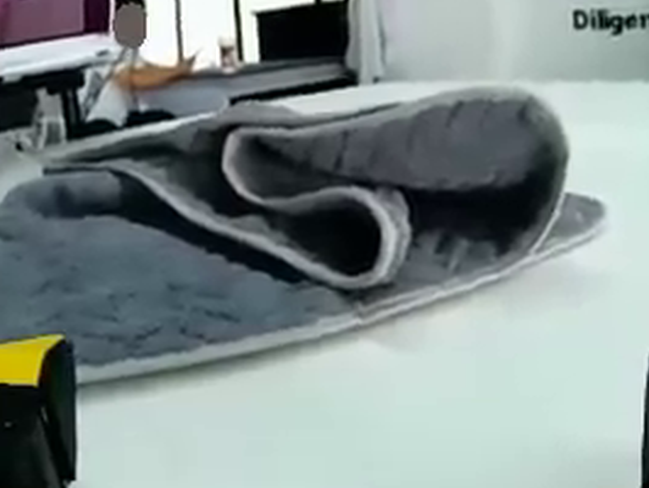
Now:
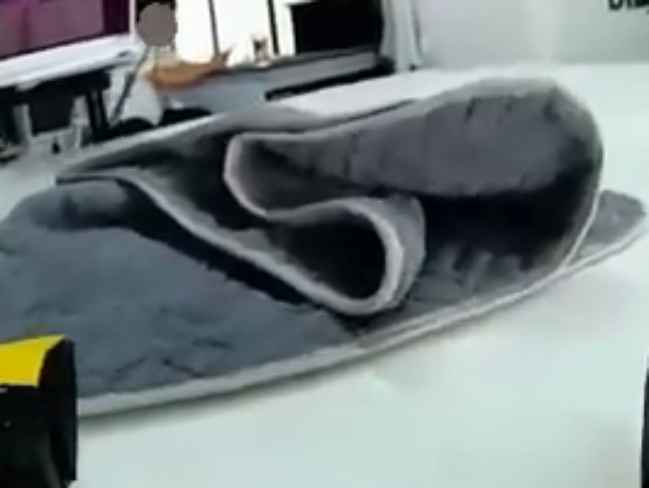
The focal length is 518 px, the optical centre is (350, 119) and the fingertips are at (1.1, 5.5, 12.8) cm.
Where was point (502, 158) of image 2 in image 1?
[479, 157]
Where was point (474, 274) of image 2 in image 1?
[455, 257]
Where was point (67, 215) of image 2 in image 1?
[60, 203]
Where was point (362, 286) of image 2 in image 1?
[357, 265]
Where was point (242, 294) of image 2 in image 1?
[244, 274]
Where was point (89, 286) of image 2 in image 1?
[92, 268]
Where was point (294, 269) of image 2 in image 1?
[292, 251]
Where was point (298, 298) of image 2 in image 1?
[297, 276]
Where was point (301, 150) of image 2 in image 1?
[296, 145]
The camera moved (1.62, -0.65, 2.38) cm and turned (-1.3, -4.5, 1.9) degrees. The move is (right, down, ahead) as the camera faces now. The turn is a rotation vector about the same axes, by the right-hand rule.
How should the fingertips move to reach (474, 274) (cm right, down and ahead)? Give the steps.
In image 1: (455, 257)
Lens distortion: too large to triangulate
Estimated depth: about 19.4 cm
Right of the camera: about 4.9 cm
Down from the camera: about 6.1 cm
Offset = (right, down, depth) - fingertips = (4.9, 6.1, 19.4) - (1.1, 5.5, 12.8) = (3.8, 0.6, 6.6) cm
If I closed now, would that point be between the fingertips? no
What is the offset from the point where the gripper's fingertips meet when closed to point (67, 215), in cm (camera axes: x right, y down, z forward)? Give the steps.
In image 1: (60, 203)
Lens distortion: noticeable, but triangulation still works here
With the camera's turn undone = (60, 203) rotated by (1.3, 4.5, -1.9) degrees = (115, 196)
Shift in x = 115 - 67 = 48 px
Pixels from centre = 115 - 350 = -235 px
Depth = (focal length * move right - pixels from centre * move ahead) / shift = (518 * 1.62 - (-235) * 2.38) / 48 = (839.16 - (-559.3)) / 48 = 1398.46 / 48 = 29.1 cm
Right of the camera: about -18.0 cm
Down from the camera: about 6.2 cm
Offset = (right, down, depth) - fingertips = (-18.0, 6.2, 29.1) - (1.1, 5.5, 12.8) = (-19.1, 0.7, 16.3) cm
If I closed now, would that point be between the fingertips? no
